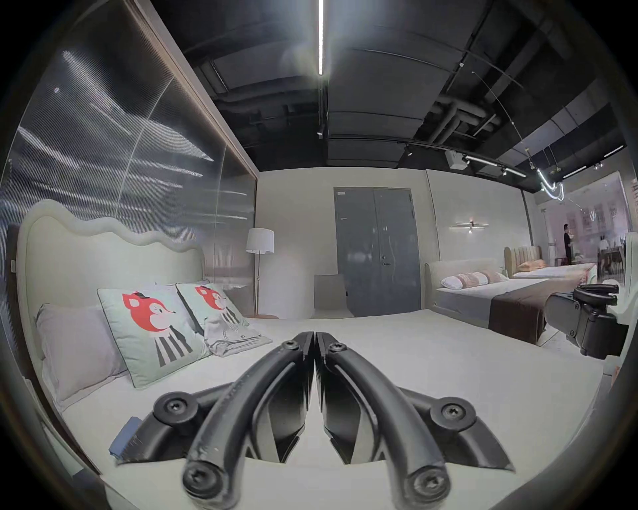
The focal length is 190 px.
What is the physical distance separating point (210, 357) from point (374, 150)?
128.62 inches

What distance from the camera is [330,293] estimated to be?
220.0cm

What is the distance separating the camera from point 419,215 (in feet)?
10.059

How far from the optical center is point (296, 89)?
2094 millimetres

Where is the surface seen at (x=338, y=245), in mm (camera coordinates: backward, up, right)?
(-3059, 155, 315)

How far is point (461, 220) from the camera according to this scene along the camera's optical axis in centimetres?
300.6

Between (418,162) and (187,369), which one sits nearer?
(187,369)

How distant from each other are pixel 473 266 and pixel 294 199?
11.417 feet

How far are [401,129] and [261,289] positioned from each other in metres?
3.263

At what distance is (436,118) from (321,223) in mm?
3078

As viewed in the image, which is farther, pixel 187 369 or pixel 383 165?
pixel 383 165

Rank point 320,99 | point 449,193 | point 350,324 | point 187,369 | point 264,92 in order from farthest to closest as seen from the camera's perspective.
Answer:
point 449,193 → point 264,92 → point 320,99 → point 350,324 → point 187,369

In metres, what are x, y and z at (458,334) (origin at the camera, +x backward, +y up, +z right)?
(-0.762, -0.419, 0.729)

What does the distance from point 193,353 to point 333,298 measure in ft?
5.658

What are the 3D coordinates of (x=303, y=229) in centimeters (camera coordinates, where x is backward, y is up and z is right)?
(-309.7, 42.2, -26.2)

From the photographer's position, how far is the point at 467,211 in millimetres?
3017

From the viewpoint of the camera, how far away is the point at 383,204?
3.107 meters

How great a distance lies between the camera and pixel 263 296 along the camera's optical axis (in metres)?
2.973

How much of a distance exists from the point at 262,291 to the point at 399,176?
3.206m

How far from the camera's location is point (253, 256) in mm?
2982

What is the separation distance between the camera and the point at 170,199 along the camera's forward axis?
1133 millimetres

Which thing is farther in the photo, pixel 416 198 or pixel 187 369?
pixel 416 198

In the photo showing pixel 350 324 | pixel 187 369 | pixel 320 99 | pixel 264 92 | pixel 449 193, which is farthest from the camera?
pixel 449 193
